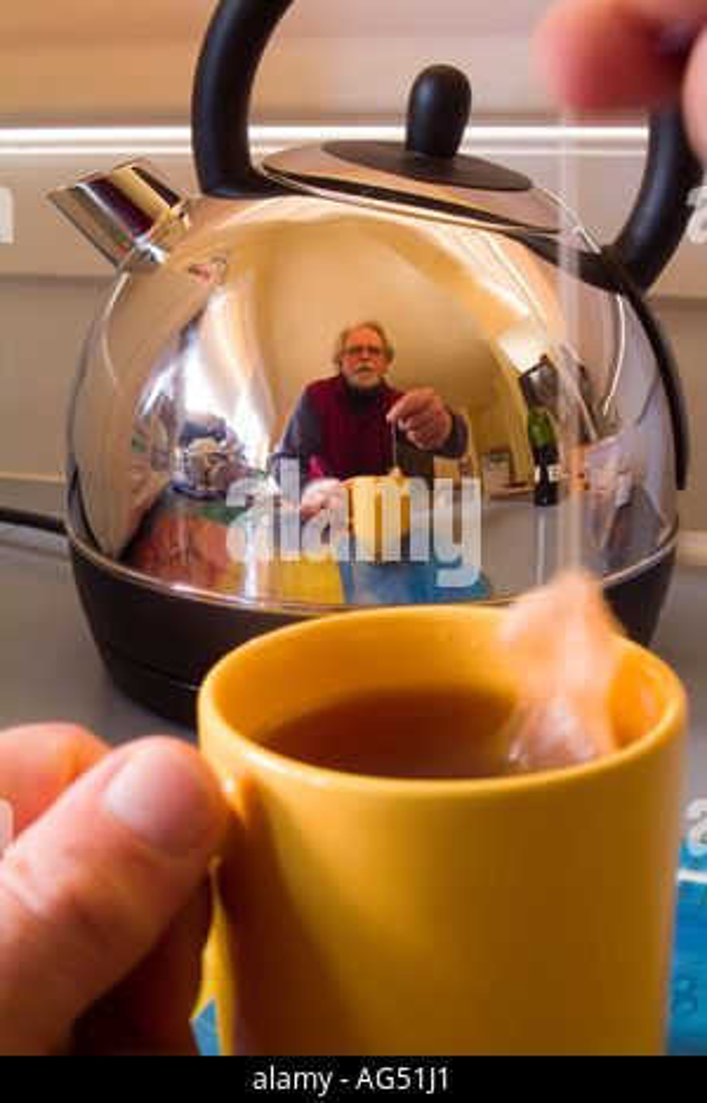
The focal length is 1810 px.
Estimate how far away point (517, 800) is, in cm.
31.6
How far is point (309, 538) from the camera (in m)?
0.533
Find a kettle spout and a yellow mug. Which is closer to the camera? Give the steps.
Kettle spout: pixel (128, 213), depth ≈ 62.1 cm
Yellow mug: pixel (437, 863), depth ≈ 32.0 cm
Depths: 32.0 < 62.1
Closer to the camera: yellow mug
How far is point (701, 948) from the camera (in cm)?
44.9
